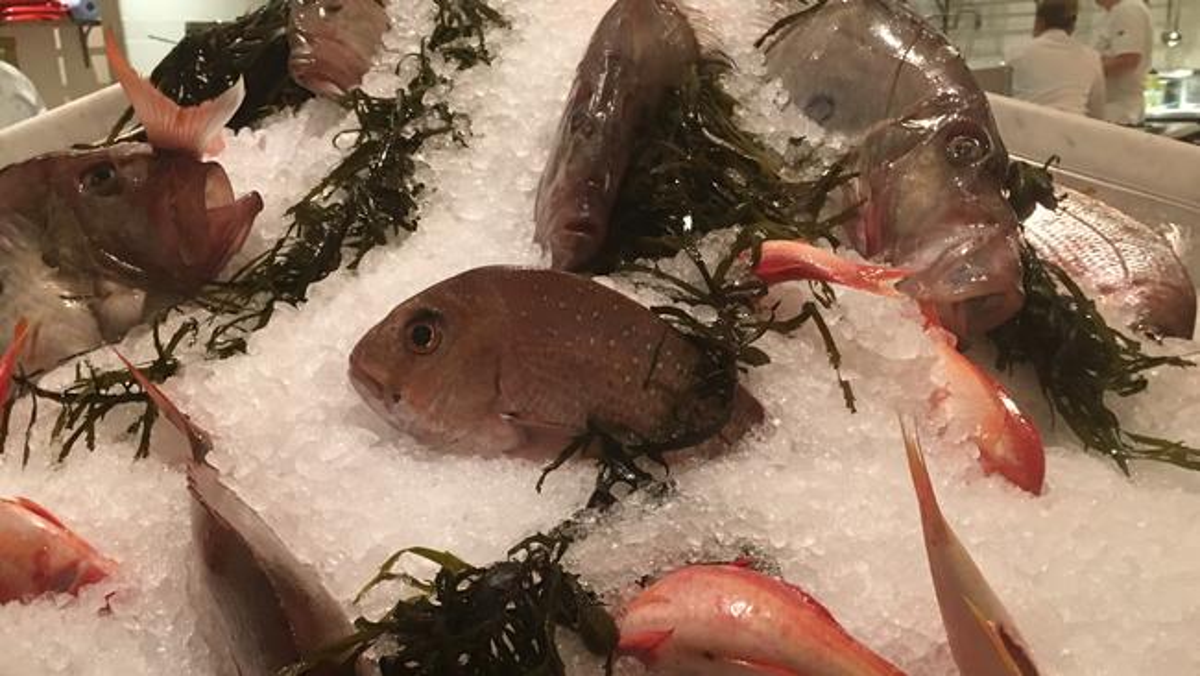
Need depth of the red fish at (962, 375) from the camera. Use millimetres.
1212

